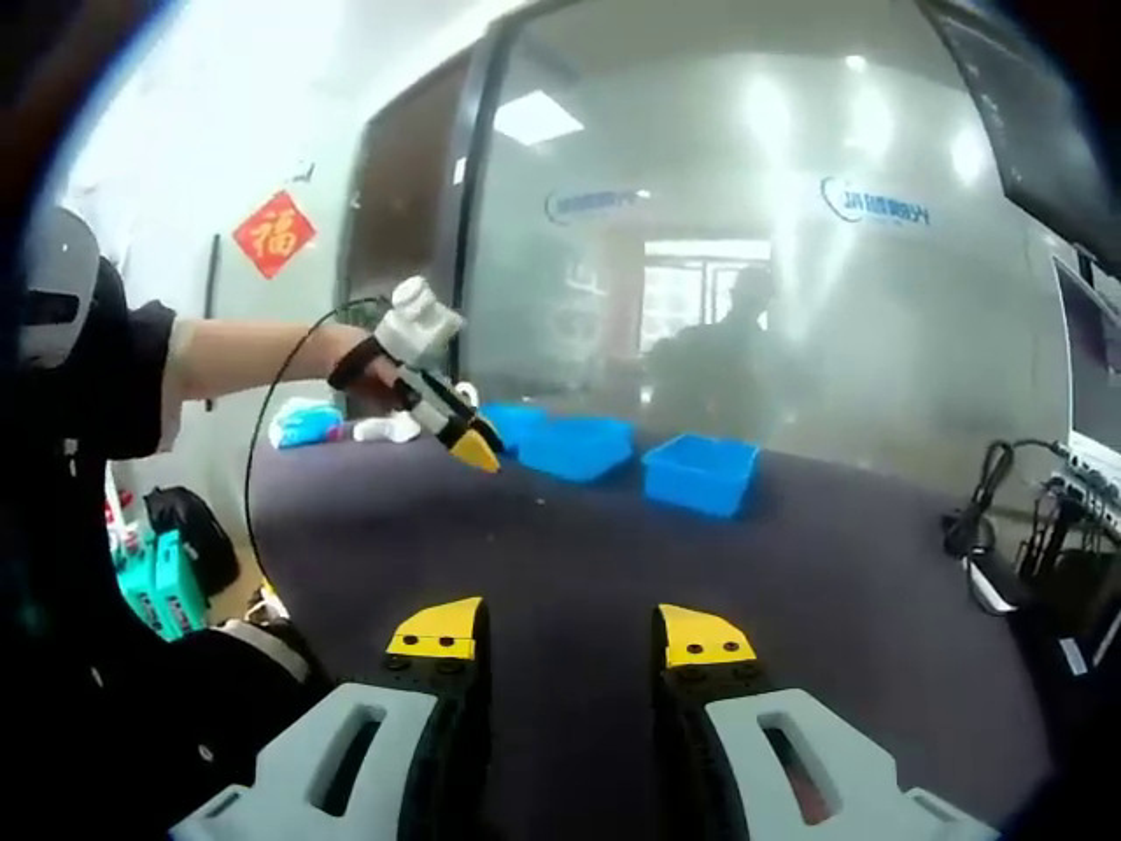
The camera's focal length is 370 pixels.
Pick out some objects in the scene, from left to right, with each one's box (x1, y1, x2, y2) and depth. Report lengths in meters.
1. blue plastic basket: [480, 403, 546, 452], 0.615 m
2. blue plastic basket: [518, 417, 634, 482], 0.458 m
3. blue plastic basket: [643, 435, 758, 519], 0.377 m

